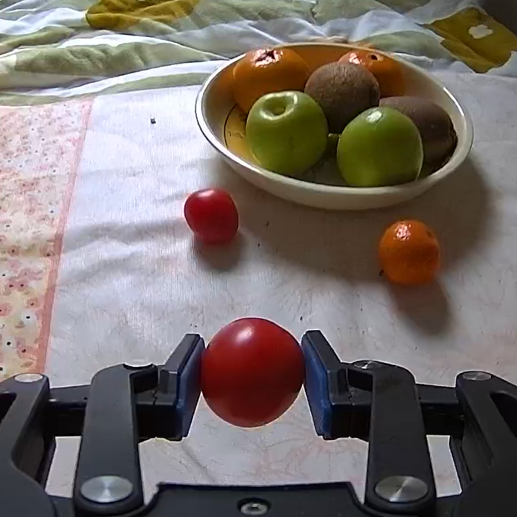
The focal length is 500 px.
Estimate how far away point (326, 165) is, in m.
0.341
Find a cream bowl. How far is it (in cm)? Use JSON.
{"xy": [453, 156], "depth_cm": 32.1}
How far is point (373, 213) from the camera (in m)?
0.322
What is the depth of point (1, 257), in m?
0.297
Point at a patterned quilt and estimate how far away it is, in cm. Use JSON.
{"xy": [61, 29], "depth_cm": 92.2}
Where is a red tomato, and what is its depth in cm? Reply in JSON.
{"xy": [252, 370], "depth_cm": 13.1}
